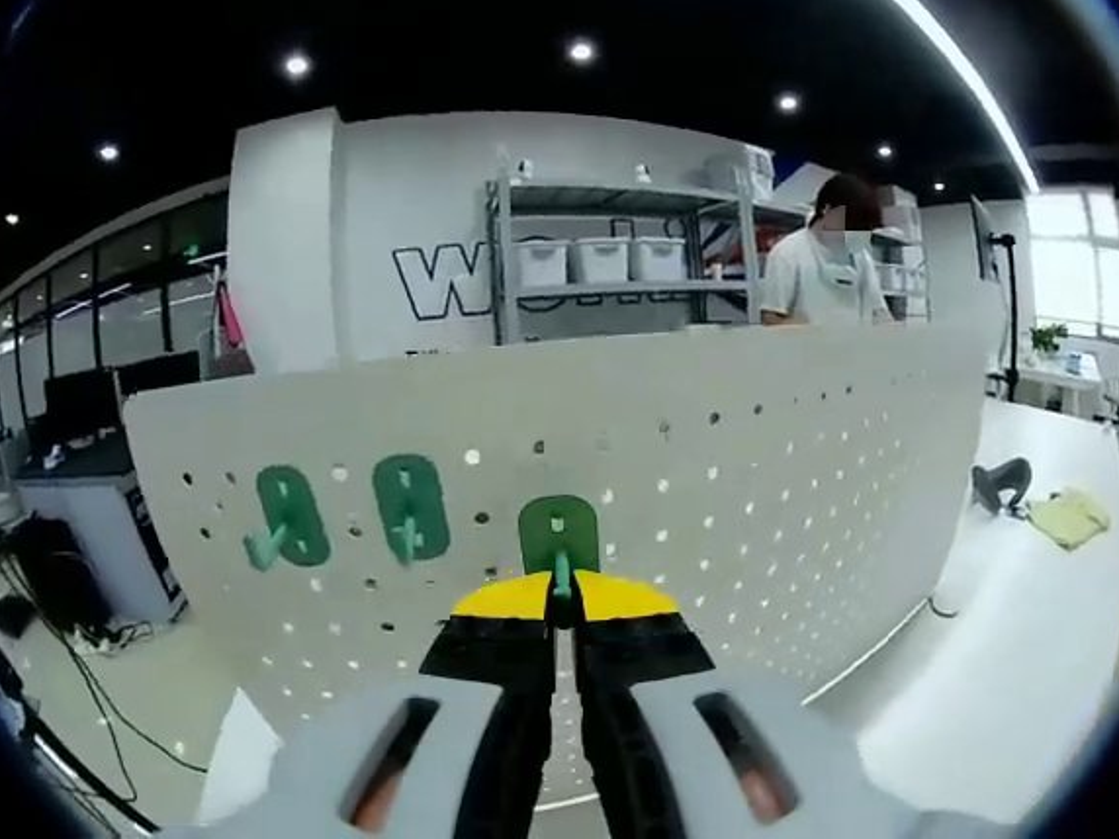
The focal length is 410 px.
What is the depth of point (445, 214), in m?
2.378
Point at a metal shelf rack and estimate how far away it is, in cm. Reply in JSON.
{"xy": [603, 288], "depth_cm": 207.3}
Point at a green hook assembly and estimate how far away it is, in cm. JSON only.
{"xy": [556, 542], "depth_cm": 12.4}
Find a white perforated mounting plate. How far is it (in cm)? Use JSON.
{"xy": [740, 487], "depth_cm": 18.1}
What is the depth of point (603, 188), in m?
2.064
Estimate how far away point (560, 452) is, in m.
0.156
